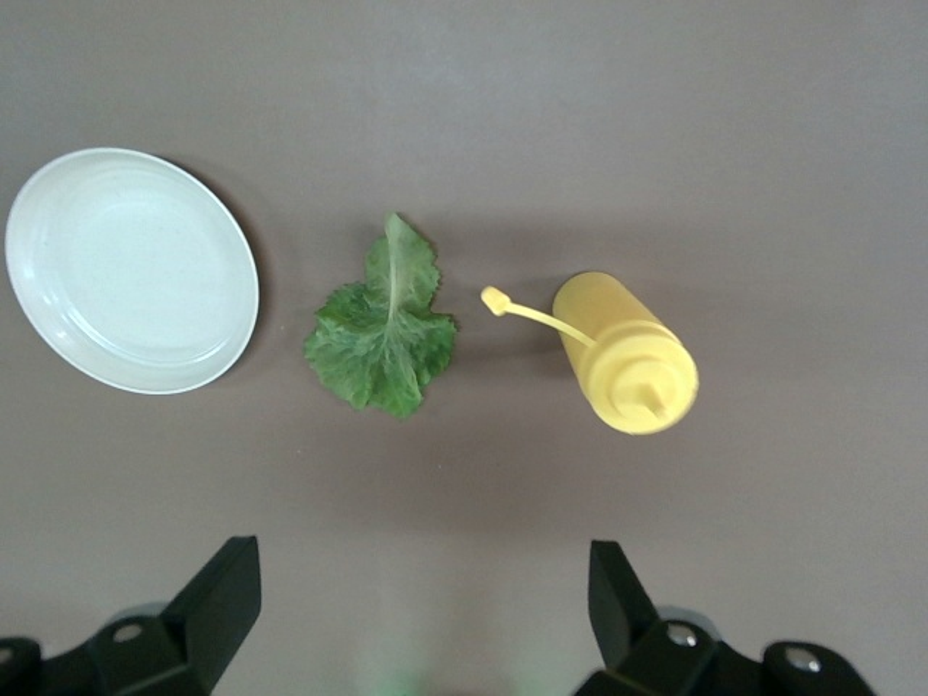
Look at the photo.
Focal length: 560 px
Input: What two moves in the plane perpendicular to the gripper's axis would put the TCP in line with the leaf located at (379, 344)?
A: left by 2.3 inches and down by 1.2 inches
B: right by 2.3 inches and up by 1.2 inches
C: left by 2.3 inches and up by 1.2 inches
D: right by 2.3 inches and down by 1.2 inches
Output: C
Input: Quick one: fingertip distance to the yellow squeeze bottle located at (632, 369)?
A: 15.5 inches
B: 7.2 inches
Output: B
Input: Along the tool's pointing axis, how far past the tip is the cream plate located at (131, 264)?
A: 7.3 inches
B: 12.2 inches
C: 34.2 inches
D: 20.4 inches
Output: B
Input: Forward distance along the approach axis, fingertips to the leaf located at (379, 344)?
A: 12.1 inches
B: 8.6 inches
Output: A
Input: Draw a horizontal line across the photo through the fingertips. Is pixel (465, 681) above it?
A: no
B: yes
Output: A
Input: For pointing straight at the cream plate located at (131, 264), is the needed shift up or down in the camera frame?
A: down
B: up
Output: B
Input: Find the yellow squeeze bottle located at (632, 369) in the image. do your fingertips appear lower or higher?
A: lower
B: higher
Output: A
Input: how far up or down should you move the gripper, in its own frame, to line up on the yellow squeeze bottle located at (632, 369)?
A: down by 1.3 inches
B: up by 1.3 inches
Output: B
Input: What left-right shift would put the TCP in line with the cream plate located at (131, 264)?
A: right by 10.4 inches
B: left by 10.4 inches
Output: B
